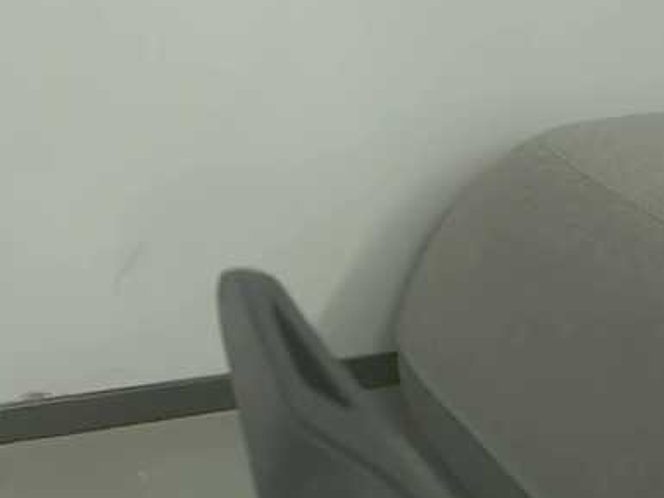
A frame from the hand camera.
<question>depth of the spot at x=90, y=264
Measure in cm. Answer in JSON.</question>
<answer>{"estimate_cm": 65.6}</answer>
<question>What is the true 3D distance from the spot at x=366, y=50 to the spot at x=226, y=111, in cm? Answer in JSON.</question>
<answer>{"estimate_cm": 11.8}</answer>
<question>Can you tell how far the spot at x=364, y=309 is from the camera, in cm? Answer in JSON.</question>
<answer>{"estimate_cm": 85.6}</answer>
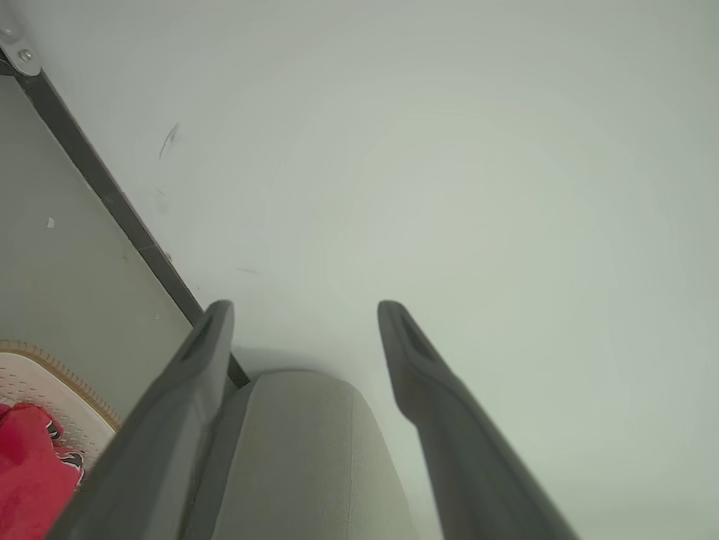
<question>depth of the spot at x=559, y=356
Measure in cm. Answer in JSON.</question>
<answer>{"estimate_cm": 77.0}</answer>
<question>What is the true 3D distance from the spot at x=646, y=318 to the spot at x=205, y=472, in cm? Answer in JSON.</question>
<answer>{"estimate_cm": 84.1}</answer>
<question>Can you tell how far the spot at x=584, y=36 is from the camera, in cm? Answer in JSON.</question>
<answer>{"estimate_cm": 44.2}</answer>
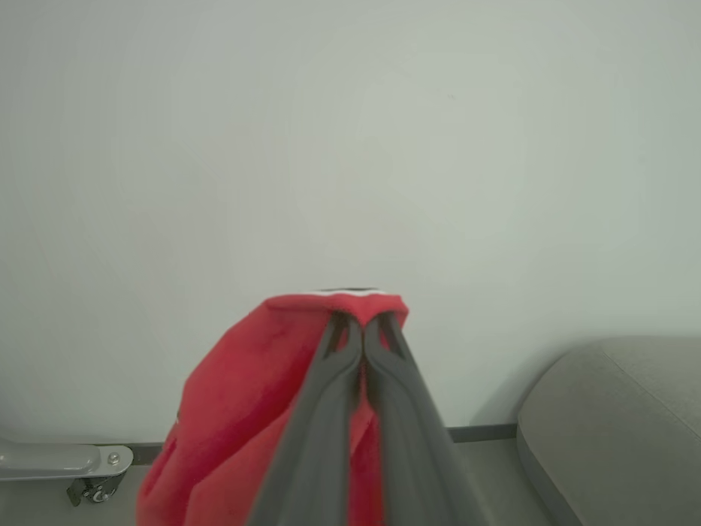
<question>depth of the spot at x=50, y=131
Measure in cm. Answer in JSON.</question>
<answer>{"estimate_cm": 35.3}</answer>
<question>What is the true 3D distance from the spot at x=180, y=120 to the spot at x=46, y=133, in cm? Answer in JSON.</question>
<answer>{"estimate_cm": 12.6}</answer>
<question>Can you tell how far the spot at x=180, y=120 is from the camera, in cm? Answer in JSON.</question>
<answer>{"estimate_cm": 37.1}</answer>
